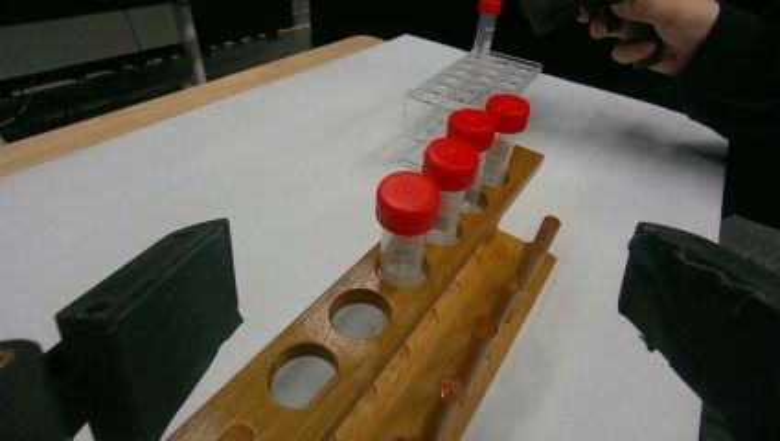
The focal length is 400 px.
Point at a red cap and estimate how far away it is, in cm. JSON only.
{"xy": [407, 190], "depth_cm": 13.0}
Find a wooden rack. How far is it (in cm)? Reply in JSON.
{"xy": [405, 390], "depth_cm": 19.8}
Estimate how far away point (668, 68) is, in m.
0.392
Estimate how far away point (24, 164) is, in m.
0.368
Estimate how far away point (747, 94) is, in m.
0.368
